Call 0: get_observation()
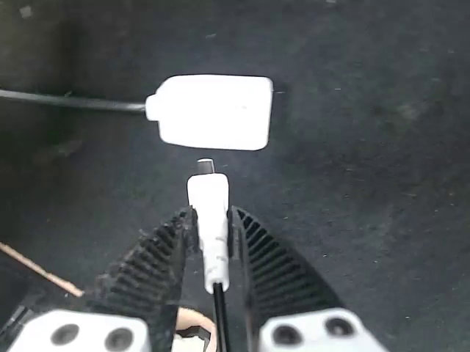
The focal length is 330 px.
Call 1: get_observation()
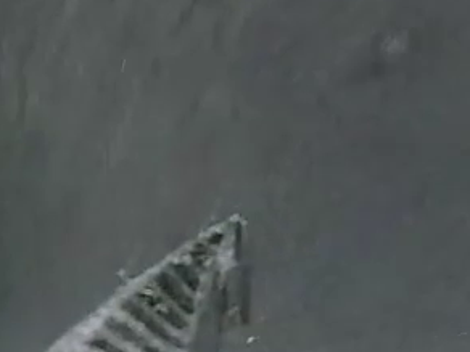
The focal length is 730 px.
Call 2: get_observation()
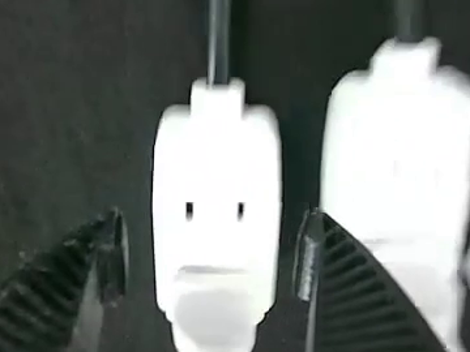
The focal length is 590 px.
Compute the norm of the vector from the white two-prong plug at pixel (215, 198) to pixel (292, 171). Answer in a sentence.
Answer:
Taking depth into account, the white two-prong plug at pixel (215, 198) and pixel (292, 171) are 1.0 in apart.
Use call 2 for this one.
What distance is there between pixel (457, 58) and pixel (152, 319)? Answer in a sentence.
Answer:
Taking depth into account, pixel (457, 58) and pixel (152, 319) are 4.2 in apart.
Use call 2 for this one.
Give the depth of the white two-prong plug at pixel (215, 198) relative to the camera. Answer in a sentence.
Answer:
The camera depth at the white two-prong plug at pixel (215, 198) is 5.1 in.
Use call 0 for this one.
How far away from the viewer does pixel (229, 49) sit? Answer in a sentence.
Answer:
From where the picture was taken, pixel (229, 49) is about 6.0 in away.
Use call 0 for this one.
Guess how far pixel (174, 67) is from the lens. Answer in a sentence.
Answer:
Pixel (174, 67) is at a depth of 6.2 in.
